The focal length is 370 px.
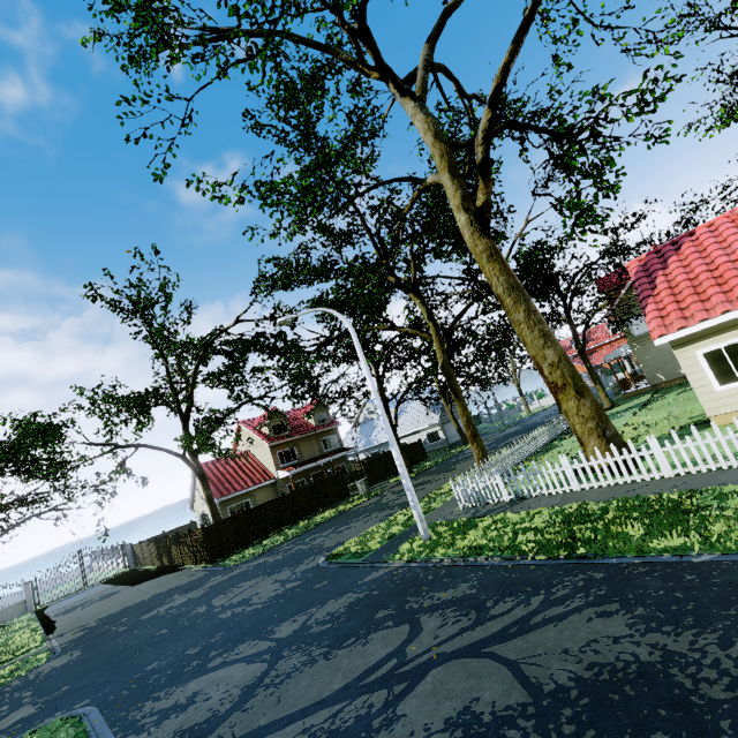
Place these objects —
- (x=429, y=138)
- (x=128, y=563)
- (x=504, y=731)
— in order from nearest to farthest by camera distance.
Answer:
(x=504, y=731), (x=429, y=138), (x=128, y=563)

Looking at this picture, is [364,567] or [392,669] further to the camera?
[364,567]

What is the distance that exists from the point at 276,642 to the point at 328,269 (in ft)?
71.8

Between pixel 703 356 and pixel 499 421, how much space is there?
43676 millimetres

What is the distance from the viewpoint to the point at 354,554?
43.4ft

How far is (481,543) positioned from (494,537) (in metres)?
0.38

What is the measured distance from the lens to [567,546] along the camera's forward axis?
25.9 ft

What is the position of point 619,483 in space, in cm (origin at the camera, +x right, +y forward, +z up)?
(692, 1018, -317)

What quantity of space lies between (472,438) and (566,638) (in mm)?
16194

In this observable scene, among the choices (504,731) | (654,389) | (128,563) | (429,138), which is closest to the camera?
(504,731)

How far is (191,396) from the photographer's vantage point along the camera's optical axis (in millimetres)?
27094

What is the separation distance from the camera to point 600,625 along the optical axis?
5.20 metres

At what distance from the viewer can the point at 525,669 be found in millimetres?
4883

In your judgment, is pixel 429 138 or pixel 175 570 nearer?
pixel 429 138

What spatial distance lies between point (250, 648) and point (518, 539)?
684 cm

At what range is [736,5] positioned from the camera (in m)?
17.5

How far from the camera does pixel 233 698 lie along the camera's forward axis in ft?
22.1

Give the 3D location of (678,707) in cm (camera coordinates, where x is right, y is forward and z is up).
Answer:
(307, 366, -336)

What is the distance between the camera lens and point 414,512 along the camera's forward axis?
11664mm

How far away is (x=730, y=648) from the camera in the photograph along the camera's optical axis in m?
4.11

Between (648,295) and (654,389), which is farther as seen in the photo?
(654,389)

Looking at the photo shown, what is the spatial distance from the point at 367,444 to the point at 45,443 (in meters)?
35.1

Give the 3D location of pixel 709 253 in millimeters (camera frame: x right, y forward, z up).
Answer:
(11803, 12781, 4014)
